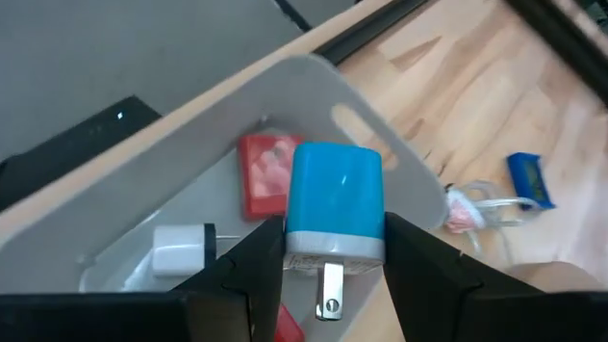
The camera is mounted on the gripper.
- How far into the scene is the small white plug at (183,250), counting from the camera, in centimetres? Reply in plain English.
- Somewhere near 18.3 cm.
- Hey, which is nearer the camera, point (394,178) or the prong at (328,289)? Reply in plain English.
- The prong at (328,289), by the look of it.
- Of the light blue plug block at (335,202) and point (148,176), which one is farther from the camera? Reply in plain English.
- The farther one is point (148,176).
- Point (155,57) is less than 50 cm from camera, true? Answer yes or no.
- No
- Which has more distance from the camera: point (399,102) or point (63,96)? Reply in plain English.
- Point (63,96) sits farther back.
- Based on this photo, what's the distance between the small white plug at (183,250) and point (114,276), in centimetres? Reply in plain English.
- They're about 4.8 cm apart.
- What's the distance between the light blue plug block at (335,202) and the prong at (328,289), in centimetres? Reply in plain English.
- About 2.6 cm apart.
